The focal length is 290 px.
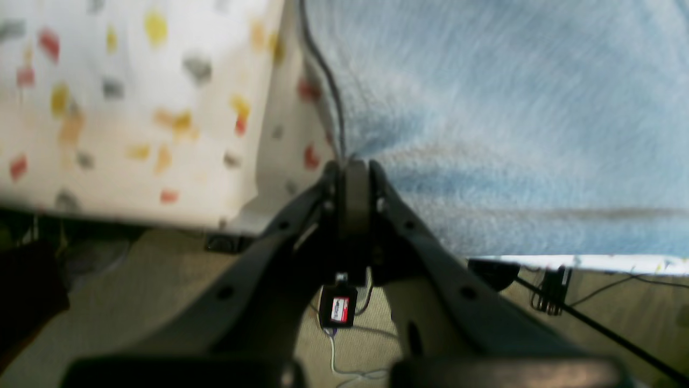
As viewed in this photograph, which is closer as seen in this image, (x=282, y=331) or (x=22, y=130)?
(x=282, y=331)

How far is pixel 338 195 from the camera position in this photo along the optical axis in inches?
4.14

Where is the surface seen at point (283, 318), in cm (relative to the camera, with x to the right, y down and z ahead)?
(-1.8, 3.3, 7.9)

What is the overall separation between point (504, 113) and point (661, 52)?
0.437 feet

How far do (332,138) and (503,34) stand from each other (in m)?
0.123

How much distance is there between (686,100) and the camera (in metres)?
0.204

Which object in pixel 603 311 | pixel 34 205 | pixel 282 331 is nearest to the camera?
pixel 282 331

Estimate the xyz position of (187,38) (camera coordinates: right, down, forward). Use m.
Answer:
(-0.081, -0.079, 0.145)

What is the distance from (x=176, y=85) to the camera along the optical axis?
148 mm

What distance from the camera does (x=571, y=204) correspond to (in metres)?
0.191

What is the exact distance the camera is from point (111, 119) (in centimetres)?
14.2

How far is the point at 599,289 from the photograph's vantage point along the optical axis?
1.308 m

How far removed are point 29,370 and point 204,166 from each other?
3.927ft

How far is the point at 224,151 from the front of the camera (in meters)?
0.158

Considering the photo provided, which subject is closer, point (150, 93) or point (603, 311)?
point (150, 93)

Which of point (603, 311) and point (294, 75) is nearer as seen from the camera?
point (294, 75)

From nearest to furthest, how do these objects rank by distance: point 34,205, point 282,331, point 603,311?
point 282,331 → point 34,205 → point 603,311

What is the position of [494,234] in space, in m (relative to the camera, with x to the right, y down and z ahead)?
(0.086, 0.022, 0.175)

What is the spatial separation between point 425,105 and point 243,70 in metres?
0.100

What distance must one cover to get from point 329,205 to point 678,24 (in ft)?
0.936

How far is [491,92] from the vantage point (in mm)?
176

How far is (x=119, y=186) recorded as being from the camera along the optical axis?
14.1 centimetres

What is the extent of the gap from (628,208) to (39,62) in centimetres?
35.3
